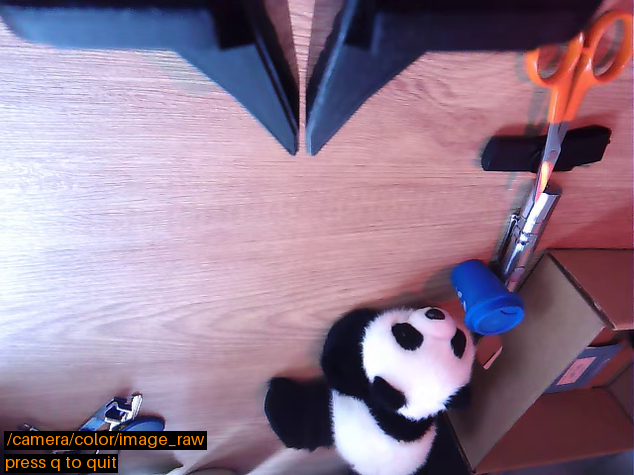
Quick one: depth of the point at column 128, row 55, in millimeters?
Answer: 185 mm.
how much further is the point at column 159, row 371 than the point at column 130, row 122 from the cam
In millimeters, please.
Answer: 124 mm.
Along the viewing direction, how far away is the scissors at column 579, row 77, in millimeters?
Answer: 213 mm.
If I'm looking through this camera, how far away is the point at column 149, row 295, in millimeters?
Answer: 276 mm.
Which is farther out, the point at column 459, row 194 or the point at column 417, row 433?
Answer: The point at column 417, row 433.
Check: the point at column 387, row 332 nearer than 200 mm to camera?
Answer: No.
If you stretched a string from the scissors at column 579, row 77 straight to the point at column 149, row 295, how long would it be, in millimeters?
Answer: 259 mm.
